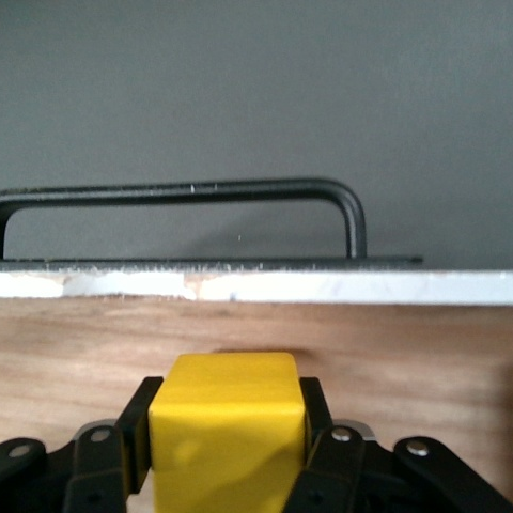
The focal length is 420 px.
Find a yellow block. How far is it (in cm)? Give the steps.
Location: (227, 410)
Endpoints: (150, 432), (304, 432)
Apparent size = 304 − 150 = 154 px
Real size ≈ 4.7 cm
Distance = focal length × real size / apparent size = 420 × 4.7 / 154 = 12.8 cm
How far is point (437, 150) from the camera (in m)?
0.28
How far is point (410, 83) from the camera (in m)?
0.29
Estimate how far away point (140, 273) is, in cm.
14.6
